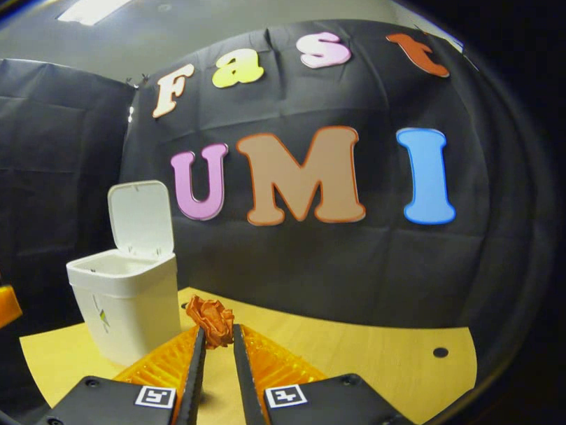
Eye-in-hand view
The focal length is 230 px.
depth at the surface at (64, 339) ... 314 mm.
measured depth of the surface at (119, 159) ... 1026 mm.
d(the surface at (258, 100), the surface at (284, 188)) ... 378 mm.
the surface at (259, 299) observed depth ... 753 mm.
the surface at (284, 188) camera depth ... 707 mm.
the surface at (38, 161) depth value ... 581 mm.
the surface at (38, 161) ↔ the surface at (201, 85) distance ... 851 mm.
